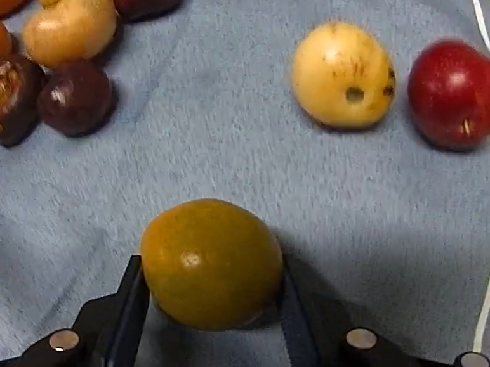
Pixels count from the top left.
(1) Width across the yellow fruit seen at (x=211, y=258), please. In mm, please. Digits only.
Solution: 37
